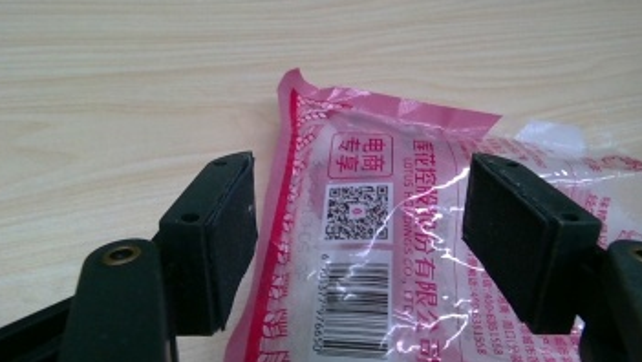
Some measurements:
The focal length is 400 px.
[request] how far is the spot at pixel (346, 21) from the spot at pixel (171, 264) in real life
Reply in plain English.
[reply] Just about 0.230 m.
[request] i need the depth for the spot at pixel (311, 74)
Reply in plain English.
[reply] It's roughly 0.226 m from the lens.
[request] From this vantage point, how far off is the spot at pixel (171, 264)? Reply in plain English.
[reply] Close to 0.072 m.
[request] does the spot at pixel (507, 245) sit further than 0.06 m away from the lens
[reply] Yes.
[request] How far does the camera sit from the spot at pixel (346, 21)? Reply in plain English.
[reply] Its depth is about 0.263 m.
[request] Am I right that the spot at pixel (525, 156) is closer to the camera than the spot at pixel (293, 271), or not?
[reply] No.
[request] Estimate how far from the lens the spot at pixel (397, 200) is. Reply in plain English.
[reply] Around 0.140 m.
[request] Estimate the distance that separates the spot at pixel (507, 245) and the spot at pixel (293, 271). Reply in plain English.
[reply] Roughly 0.070 m.
